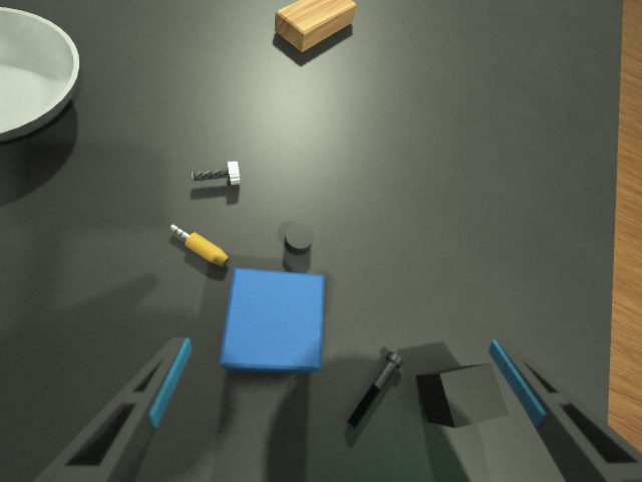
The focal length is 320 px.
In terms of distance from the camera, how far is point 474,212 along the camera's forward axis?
237 millimetres

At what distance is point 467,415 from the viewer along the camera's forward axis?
0.153 meters

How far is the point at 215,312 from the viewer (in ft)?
0.588

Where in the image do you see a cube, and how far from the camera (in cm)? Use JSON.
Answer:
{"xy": [274, 322], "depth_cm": 14.1}

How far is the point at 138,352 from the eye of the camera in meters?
0.165

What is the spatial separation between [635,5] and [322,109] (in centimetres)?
268.6

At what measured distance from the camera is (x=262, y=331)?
139 millimetres

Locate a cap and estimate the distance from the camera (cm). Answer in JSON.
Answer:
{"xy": [299, 238], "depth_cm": 19.3}

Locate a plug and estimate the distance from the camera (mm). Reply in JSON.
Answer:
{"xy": [202, 247], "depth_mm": 183}

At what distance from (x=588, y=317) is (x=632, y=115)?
70.14 inches

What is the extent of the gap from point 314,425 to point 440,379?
0.068 m

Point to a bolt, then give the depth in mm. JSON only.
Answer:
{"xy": [375, 388], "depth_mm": 171}

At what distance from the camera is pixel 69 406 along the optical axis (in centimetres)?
15.2

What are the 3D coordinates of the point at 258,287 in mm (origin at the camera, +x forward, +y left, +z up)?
(146, 28, -21)

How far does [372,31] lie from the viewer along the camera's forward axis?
0.989ft

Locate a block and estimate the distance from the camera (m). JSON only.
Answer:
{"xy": [461, 396], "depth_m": 0.156}

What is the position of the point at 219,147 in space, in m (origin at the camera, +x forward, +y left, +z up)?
(0.223, 0.070, 0.064)

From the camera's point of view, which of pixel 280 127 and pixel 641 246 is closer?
pixel 280 127

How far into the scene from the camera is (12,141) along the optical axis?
0.199 meters

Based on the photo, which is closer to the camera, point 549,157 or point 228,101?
point 228,101

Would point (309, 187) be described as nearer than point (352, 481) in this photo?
No

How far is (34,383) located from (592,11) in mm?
618
